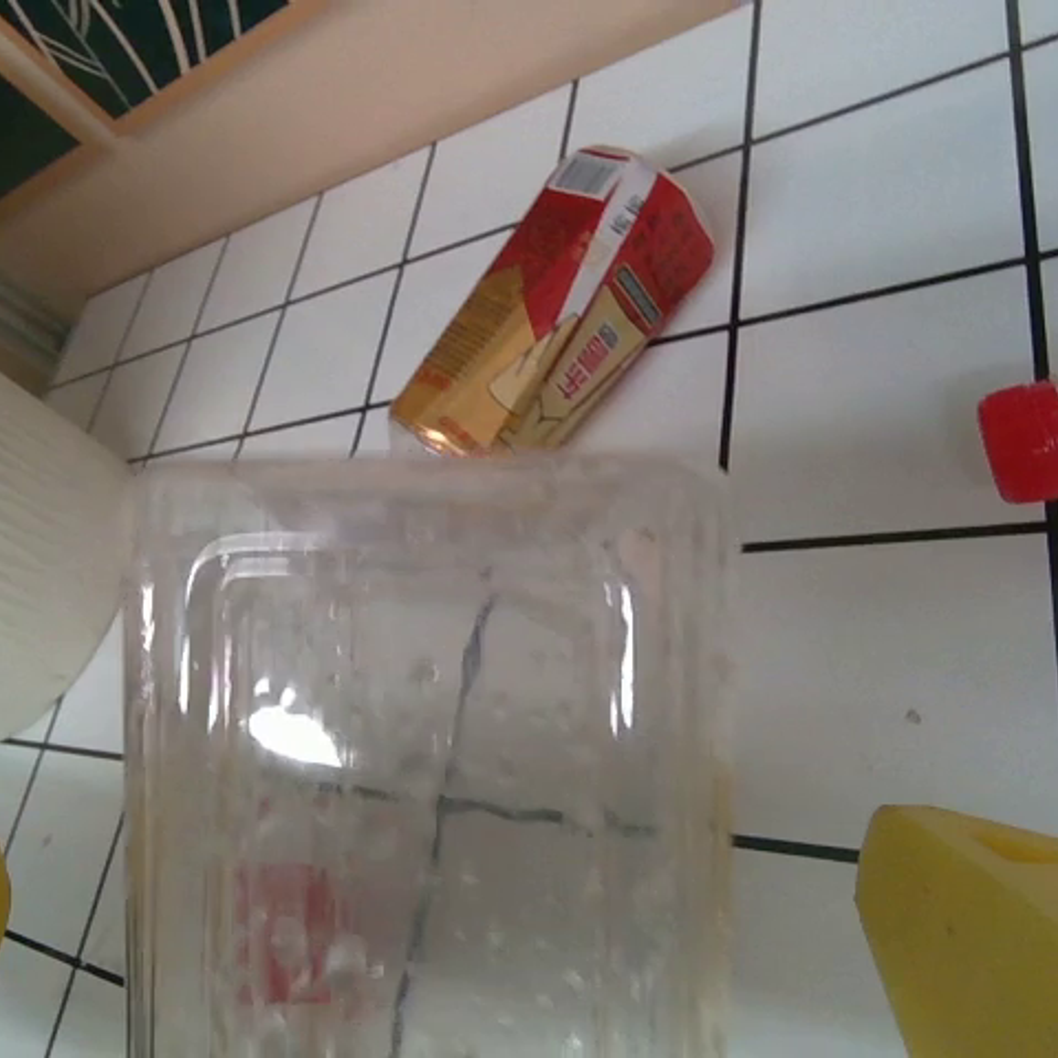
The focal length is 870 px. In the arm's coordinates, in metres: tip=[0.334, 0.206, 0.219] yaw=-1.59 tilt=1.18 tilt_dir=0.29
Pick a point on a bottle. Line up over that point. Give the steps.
Bottle: pixel (1043, 428)
Where the gripper would land: (885, 1027)
Error right in the picture ≈ 0.088 m
Error up in the picture ≈ 0.127 m
Picture right, in the arm's axes = (cos(yaw), sin(yaw)) = (cos(-1.59), sin(-1.59)) = (-0.019, -1.000)
Picture up, in the arm's axes = (-sin(yaw), cos(yaw)) = (1.000, -0.019)
Move = error right × picture right + error up × picture up = 0.088 × (-0.019, -1.000) + 0.127 × (1.000, -0.019) = (0.125, -0.090) m
Target = tip + move = (0.334, 0.206) + (0.125, -0.090) = (0.459, 0.116) m
Distance to move = √(0.125² + (-0.090)²) = 0.154 m
Lined up before moving (within 0.02 m)? 0.154 ≥ 0.02, so no
